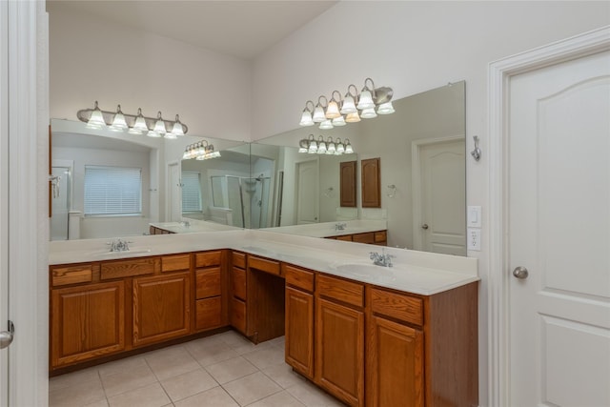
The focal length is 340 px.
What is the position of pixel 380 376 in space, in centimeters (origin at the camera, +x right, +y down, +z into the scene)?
(42, 95, 184)

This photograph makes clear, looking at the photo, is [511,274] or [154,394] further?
[154,394]

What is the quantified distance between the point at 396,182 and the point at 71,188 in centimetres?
273

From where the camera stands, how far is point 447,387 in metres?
1.73

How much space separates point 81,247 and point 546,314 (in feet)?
11.2

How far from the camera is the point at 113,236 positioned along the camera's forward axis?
10.0 ft

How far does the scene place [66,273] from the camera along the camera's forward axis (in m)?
2.50

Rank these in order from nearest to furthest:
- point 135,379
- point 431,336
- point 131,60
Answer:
point 431,336 → point 135,379 → point 131,60

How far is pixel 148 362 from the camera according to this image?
2736 mm

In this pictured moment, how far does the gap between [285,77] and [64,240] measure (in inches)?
100

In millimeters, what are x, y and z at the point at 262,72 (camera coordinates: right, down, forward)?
(-487, -1499, 3846)

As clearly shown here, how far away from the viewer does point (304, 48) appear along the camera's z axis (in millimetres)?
3254

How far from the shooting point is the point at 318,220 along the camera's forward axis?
10.1ft

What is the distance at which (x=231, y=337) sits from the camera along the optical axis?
127 inches

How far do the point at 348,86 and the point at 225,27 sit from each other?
1.43 metres

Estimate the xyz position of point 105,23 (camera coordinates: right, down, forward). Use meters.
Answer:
(-1.82, -1.65, 3.06)

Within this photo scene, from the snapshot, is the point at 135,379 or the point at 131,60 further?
the point at 131,60

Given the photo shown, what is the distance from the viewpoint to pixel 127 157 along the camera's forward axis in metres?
3.22

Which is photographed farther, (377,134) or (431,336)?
(377,134)

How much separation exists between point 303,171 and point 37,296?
8.32 feet

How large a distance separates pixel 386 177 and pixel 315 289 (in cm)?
96

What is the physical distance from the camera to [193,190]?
3566 millimetres

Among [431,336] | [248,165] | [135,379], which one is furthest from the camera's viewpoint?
[248,165]
